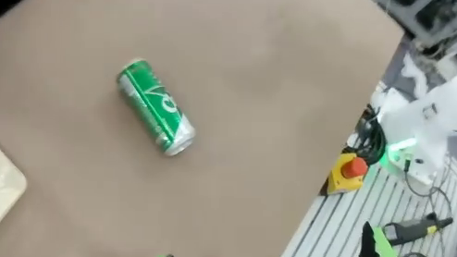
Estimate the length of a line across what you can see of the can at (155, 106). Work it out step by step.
Actual size: about 5.2 cm
Edges: (139, 118), (171, 96)
Apparent size = sqrt((171 - 139)^2 + (118 - 96)^2) = 39 px
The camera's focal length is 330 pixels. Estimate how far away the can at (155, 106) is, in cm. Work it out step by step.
Depth = focal length * actual size / apparent size = 330 * 5.2 / 39 = 44.0 cm
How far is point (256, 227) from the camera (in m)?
0.481
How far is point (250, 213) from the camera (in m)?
0.484
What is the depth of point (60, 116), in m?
0.412
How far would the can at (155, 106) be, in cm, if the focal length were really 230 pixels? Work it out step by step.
Depth = focal length * actual size / apparent size = 230 * 5.2 / 39 = 30.7 cm
